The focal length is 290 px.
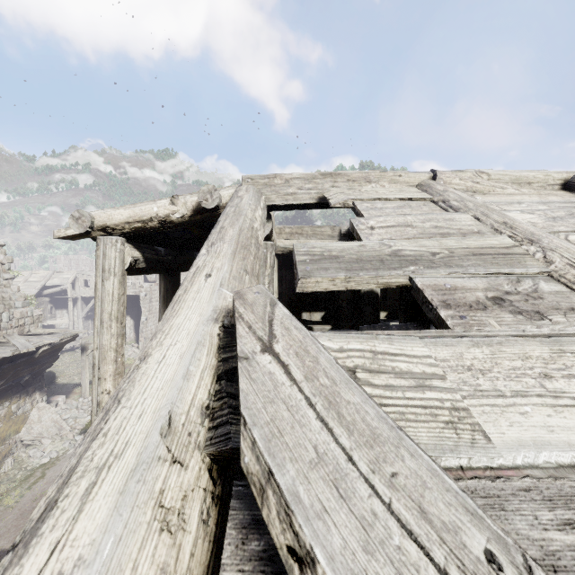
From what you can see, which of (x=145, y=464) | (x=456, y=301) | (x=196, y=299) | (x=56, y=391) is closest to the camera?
(x=145, y=464)

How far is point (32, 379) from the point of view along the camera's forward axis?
593 inches

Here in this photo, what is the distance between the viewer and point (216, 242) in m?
2.27

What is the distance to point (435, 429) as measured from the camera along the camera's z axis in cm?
100

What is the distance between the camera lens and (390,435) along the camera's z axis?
2.79 feet

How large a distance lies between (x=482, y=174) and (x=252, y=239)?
3.45m

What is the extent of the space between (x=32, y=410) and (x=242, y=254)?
20098 millimetres

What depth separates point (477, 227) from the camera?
2.61m

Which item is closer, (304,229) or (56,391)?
(304,229)

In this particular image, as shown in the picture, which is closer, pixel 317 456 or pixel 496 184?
pixel 317 456

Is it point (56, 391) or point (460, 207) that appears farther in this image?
point (56, 391)

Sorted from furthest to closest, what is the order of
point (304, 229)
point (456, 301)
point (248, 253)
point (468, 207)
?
1. point (304, 229)
2. point (468, 207)
3. point (248, 253)
4. point (456, 301)

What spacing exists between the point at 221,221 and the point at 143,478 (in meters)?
2.33

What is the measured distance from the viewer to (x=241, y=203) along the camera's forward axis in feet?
10.5

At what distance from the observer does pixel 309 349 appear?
1.11 metres

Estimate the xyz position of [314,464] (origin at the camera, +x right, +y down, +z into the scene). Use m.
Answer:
(0.07, 0.44, 0.71)

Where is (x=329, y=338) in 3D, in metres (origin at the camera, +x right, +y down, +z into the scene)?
(0.20, 0.25, 1.39)

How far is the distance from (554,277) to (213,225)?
579 cm

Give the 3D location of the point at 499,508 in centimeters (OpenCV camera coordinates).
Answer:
(60, 62, 81)

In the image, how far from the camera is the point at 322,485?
2.20ft

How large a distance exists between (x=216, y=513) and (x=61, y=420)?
2100 centimetres

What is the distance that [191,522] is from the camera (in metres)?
0.80

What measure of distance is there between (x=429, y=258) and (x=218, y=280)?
155cm
